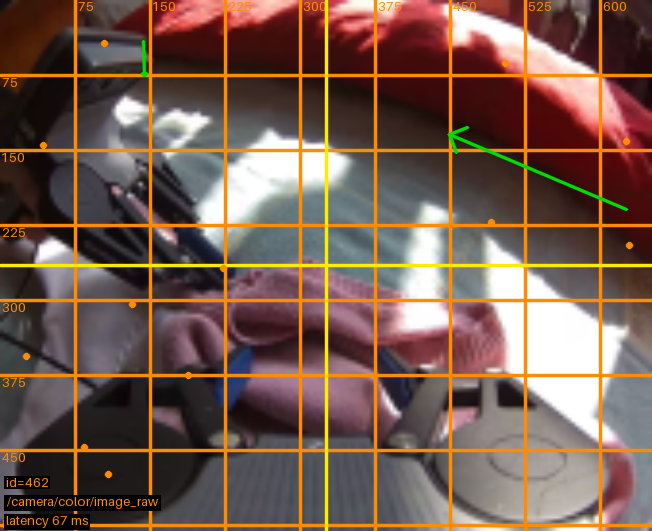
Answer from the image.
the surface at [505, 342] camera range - 6.8 in.
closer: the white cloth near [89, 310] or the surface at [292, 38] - The white cloth near [89, 310].
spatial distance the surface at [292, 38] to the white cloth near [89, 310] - 18.3 in.
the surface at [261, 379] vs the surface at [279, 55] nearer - The surface at [261, 379].
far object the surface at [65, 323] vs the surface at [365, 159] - The surface at [365, 159].
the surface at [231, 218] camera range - 10.3 in.
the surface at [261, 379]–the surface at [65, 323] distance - 7.7 in.
